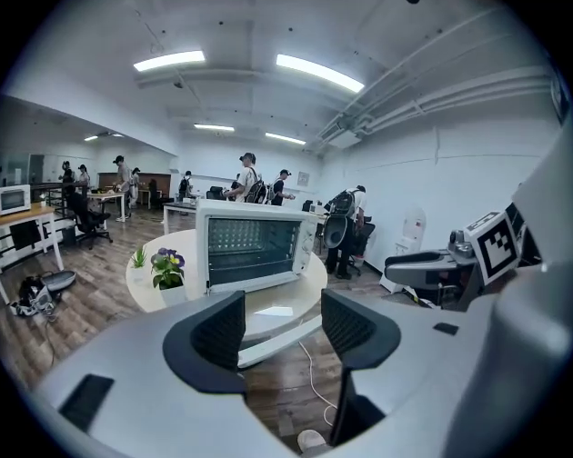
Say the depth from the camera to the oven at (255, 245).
approximately 0.70 m
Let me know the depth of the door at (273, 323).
approximately 0.32 m
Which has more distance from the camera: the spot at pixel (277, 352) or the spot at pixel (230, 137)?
the spot at pixel (230, 137)
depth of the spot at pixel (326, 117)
approximately 3.02 m
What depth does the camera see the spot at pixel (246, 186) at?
approximately 1.87 m
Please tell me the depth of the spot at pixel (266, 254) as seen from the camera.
approximately 0.68 m
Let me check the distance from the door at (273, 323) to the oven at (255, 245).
approximately 0.43 m
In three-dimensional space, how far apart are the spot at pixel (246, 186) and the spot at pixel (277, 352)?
approximately 1.93 m
